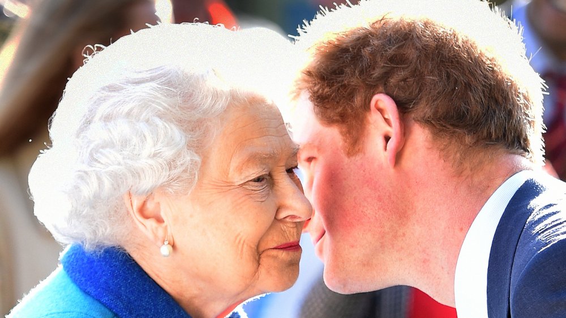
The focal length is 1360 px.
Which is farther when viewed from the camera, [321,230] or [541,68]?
[541,68]

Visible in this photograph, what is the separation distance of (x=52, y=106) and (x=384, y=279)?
229 cm

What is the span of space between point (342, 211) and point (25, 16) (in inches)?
104

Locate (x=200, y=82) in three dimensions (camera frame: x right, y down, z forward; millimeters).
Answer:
(-231, -213, 3795)

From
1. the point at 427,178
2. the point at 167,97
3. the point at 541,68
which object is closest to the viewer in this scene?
the point at 167,97

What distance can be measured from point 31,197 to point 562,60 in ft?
16.4

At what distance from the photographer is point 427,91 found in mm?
4434

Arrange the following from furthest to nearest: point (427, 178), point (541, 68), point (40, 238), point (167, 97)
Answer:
point (541, 68) > point (40, 238) > point (427, 178) > point (167, 97)

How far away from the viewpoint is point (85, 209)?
3680 millimetres

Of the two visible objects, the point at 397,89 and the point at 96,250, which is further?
the point at 397,89

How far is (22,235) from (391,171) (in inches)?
90.8

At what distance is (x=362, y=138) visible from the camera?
4.63 m

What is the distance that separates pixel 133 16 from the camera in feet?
22.1

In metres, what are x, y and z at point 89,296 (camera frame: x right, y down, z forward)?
(-0.50, 0.36, 3.53)

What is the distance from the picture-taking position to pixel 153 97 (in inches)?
143

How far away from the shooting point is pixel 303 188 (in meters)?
4.76

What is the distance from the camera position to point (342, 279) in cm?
471

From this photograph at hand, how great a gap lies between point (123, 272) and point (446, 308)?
2.46 metres

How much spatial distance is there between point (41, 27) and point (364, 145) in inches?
92.2

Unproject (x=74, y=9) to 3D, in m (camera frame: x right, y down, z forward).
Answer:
(-1.00, -0.72, 6.53)

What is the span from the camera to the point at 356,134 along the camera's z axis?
15.3 ft

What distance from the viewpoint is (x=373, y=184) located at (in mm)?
4555

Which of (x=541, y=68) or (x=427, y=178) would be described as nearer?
(x=427, y=178)
